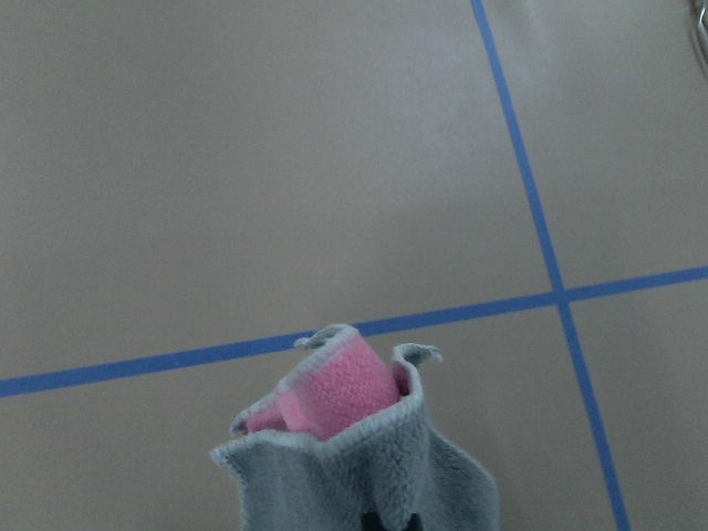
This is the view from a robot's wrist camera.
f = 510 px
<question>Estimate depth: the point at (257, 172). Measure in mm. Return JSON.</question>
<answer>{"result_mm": 372}</answer>
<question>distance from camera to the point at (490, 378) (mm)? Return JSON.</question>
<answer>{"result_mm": 372}</answer>
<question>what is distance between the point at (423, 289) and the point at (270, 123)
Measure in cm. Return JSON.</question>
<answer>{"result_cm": 16.7}</answer>
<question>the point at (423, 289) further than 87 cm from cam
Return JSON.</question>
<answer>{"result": false}</answer>
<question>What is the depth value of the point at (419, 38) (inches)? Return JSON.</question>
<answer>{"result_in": 17.1}</answer>
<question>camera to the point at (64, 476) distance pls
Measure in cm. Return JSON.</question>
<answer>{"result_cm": 29.7}</answer>
